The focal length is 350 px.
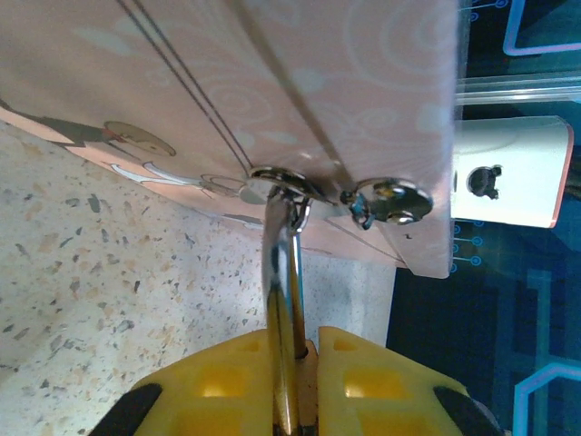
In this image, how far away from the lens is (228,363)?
0.230ft

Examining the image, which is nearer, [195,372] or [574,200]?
[195,372]

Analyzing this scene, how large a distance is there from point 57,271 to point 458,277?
67.1cm

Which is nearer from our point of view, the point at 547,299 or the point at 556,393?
the point at 556,393

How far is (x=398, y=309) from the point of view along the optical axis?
2.184 feet

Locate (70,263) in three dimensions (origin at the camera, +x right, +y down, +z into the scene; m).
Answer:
(-0.056, 0.012, 0.089)

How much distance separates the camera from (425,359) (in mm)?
622

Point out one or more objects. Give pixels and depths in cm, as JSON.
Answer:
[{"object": "clasp", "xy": [272, 178], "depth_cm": 6.9}]

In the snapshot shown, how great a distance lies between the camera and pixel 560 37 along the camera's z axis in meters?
0.579

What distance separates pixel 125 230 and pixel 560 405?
0.693m

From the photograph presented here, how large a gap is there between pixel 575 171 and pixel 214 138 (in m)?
0.565

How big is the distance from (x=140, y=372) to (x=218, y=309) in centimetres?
4.2

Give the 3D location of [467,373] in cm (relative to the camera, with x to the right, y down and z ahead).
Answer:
(29.8, 26.4, 59.1)

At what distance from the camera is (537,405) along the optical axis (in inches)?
21.43

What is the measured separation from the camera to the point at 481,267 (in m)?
0.631

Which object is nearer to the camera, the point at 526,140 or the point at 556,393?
the point at 526,140

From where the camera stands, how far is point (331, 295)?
29.1 cm

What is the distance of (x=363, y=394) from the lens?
6.8 centimetres
